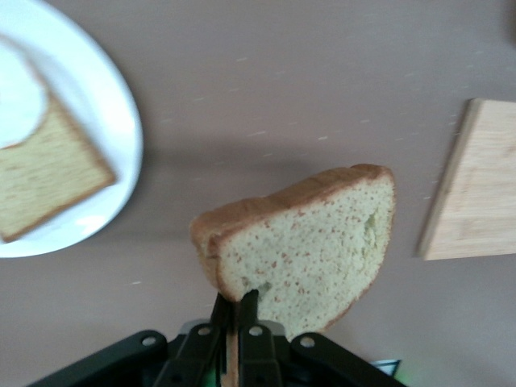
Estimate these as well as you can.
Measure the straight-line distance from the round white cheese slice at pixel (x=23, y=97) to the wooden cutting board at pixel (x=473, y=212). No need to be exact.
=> The distance is about 22 inches.
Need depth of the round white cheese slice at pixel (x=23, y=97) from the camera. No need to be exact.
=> It's roughly 10 inches from the lens.
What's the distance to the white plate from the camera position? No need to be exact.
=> About 10 inches.
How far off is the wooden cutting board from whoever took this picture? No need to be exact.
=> 18 inches, roughly.
